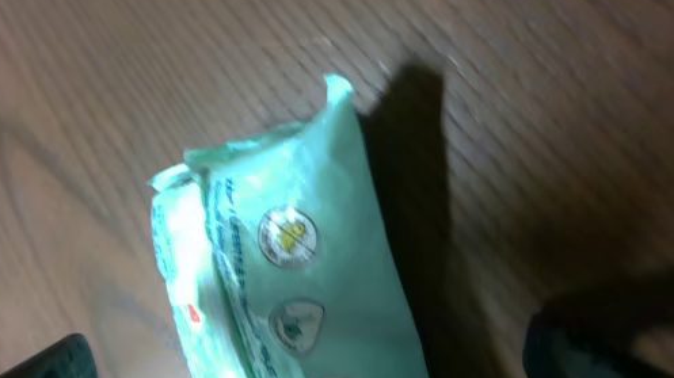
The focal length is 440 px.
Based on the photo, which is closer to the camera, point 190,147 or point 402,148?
point 402,148

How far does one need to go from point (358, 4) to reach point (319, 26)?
1.1 centimetres

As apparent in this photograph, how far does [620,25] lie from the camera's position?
0.08 metres

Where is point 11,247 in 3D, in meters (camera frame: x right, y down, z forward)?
(-0.169, 0.030, 0.213)

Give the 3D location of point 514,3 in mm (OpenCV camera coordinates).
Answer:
(34, -36, 88)

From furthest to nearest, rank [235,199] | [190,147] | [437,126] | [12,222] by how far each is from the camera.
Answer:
[12,222]
[190,147]
[437,126]
[235,199]

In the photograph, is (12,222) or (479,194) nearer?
(479,194)

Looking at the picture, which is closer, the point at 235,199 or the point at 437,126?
the point at 235,199

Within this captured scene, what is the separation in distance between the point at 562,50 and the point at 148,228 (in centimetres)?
13.6

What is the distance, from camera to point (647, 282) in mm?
86

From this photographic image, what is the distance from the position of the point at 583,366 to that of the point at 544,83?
0.05 m

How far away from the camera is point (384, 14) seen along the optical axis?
0.10 meters

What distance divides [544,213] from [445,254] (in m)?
0.02

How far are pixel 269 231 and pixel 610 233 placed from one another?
65 mm

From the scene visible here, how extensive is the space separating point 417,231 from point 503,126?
0.03 metres

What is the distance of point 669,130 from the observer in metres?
0.08

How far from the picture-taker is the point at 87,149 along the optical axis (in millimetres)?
164

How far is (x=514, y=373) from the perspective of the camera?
102mm

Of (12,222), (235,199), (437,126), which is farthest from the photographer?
(12,222)

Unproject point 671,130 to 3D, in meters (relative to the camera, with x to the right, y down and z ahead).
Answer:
(0.058, -0.010, 0.081)

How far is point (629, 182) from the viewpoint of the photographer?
85 millimetres

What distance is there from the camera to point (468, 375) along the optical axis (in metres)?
0.11

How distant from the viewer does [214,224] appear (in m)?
0.08
